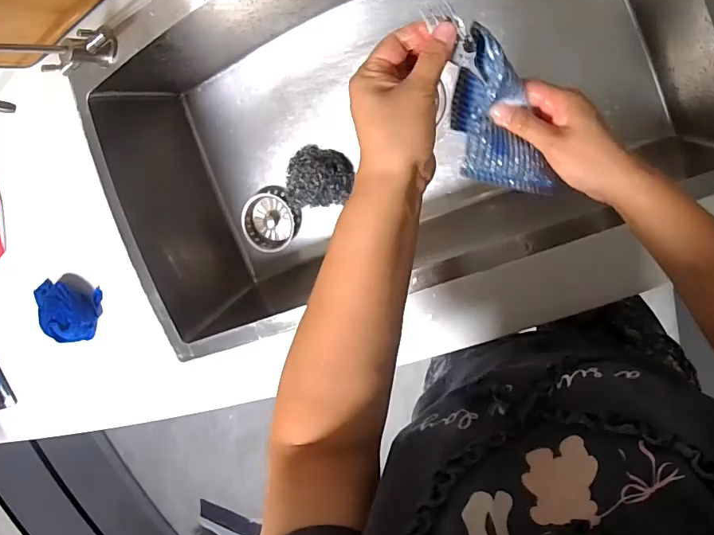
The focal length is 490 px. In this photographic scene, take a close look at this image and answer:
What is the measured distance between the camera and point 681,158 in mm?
542

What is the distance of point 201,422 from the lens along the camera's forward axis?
1.79m

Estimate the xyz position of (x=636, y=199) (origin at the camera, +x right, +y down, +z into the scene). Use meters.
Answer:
(0.198, -0.048, 0.306)

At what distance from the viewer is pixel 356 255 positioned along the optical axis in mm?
308

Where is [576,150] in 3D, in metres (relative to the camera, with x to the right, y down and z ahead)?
(0.154, -0.084, 0.316)

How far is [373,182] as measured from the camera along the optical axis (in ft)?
1.01

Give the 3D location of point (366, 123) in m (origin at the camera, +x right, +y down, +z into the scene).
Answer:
(0.005, -0.093, 0.311)

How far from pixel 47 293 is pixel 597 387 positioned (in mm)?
724

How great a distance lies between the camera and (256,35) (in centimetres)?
63.6

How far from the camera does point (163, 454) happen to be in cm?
183.9

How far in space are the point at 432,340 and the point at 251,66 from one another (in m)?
0.50

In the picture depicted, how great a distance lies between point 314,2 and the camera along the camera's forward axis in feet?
1.94

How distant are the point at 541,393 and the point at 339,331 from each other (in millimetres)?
141

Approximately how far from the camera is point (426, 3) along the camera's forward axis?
58.0cm

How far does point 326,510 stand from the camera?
259mm
